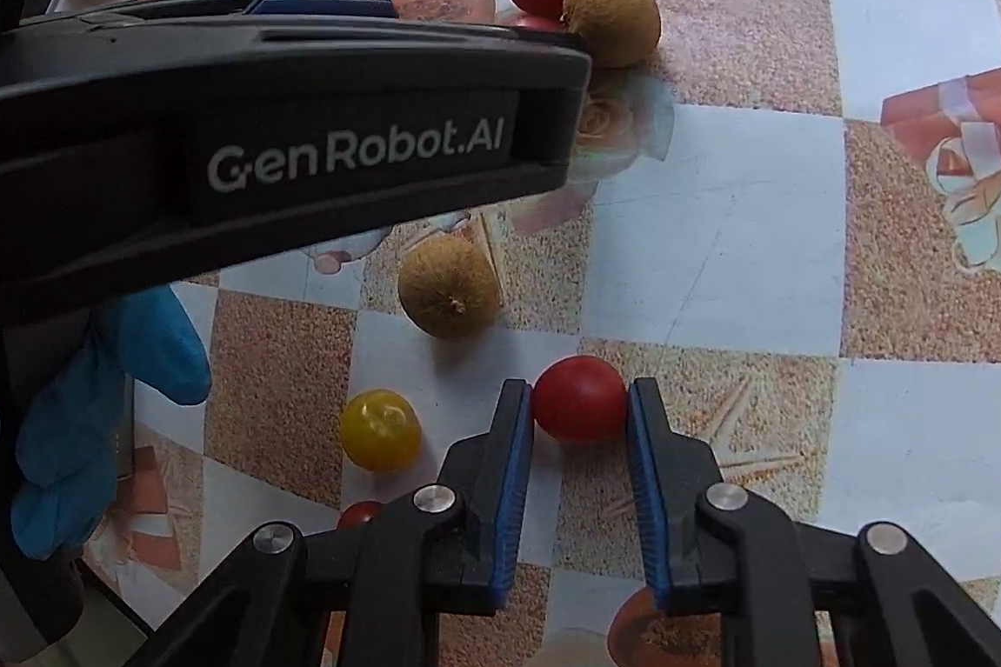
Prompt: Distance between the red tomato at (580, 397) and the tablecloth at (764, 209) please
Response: 2.6 inches.

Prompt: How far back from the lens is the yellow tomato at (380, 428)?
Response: 4.8 inches.

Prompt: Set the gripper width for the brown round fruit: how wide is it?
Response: 1.0 inches.

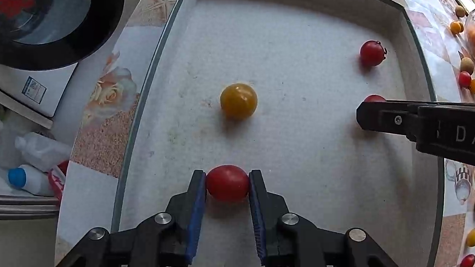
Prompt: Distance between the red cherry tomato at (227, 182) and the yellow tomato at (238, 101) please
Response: 1.8 inches.

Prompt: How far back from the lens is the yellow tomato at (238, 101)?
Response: 5.1 inches.

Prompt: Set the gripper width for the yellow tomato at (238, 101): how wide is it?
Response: 0.9 inches.

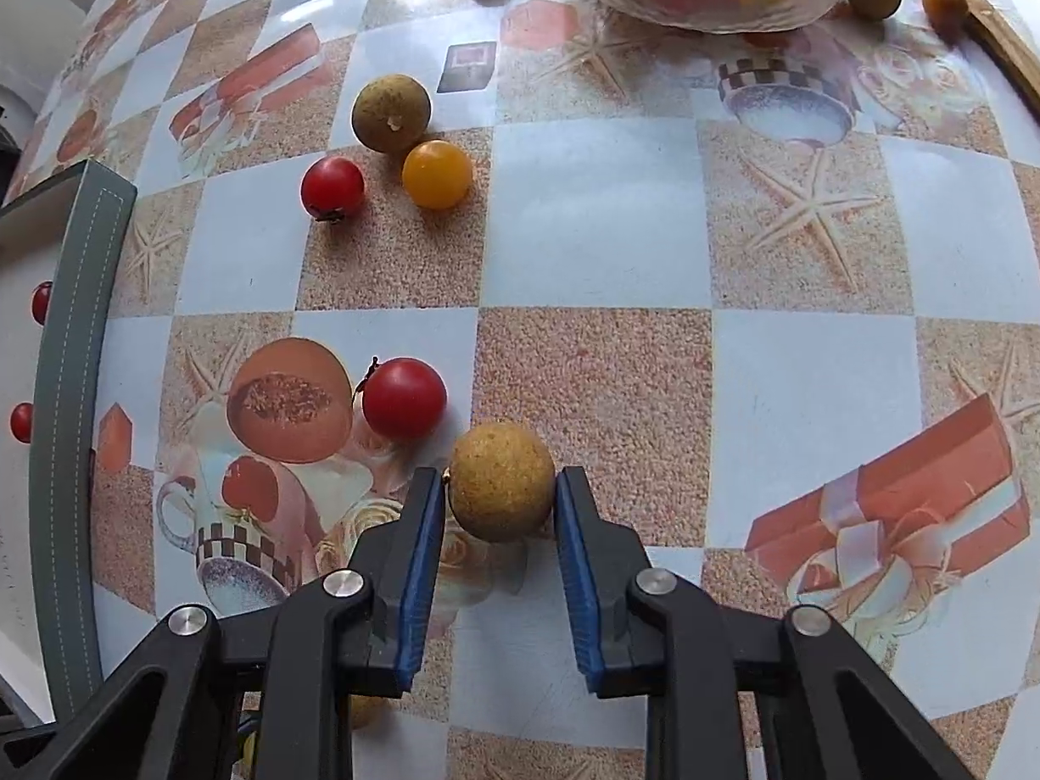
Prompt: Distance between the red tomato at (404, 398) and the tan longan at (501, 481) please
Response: 1.5 inches.

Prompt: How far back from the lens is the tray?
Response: 7.1 inches.

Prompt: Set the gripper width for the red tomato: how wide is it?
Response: 0.9 inches.

